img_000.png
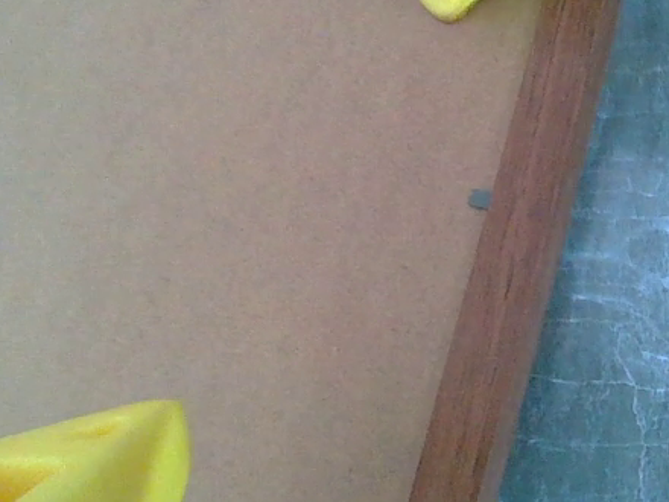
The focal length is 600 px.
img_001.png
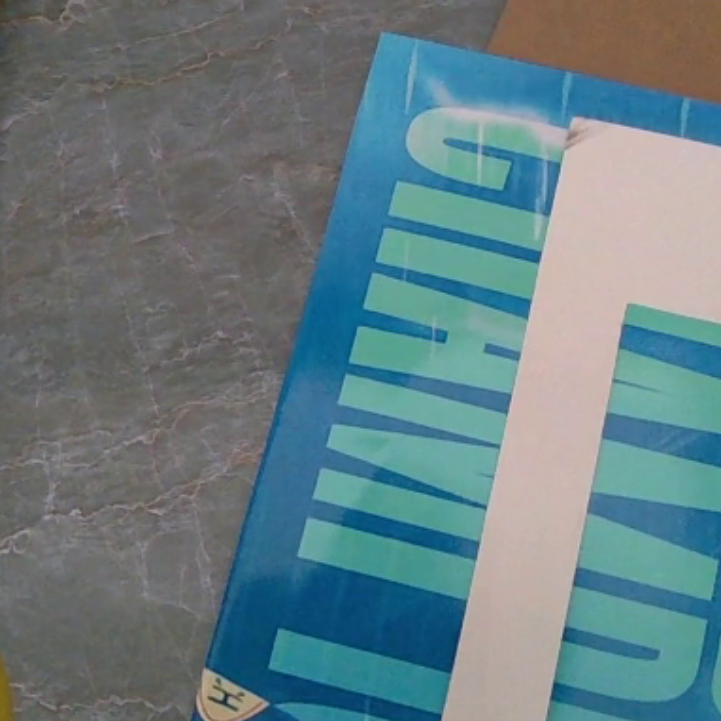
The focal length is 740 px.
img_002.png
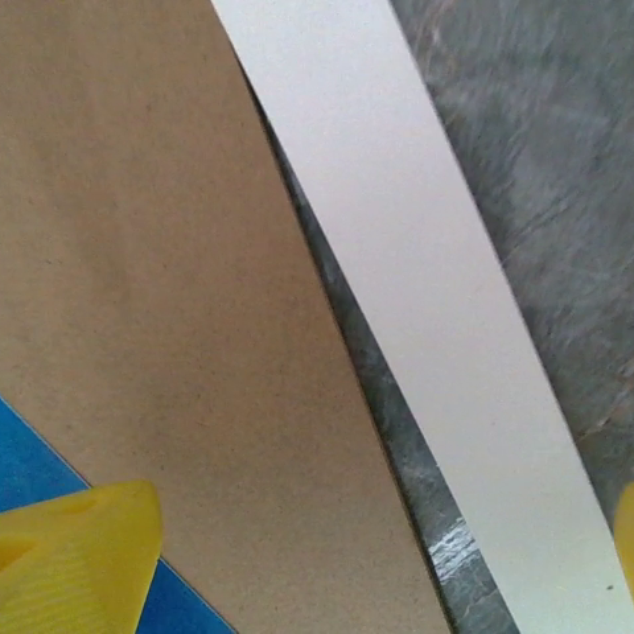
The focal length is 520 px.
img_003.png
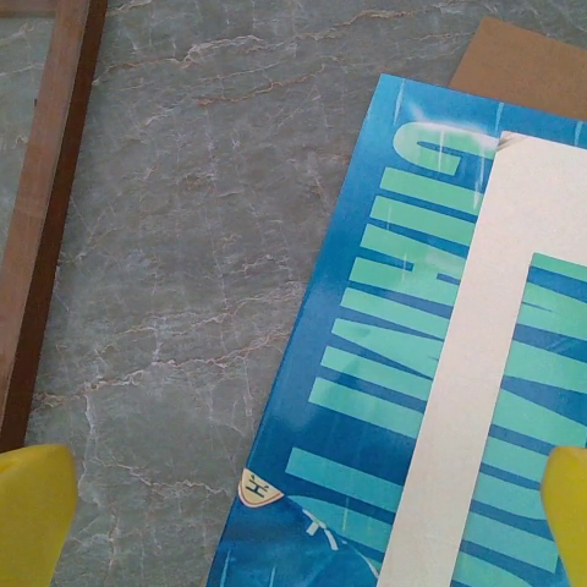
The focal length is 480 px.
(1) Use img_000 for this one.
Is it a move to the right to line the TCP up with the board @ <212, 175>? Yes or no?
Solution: No
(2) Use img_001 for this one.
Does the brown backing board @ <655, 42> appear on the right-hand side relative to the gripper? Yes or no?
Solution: Yes
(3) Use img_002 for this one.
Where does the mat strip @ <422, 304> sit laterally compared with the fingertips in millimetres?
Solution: right 6
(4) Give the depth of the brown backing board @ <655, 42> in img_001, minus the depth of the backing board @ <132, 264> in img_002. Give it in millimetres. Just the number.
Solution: 119
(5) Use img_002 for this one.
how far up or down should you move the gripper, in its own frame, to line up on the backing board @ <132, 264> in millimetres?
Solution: up 39
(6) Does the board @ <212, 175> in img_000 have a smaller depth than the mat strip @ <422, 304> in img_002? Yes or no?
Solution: No
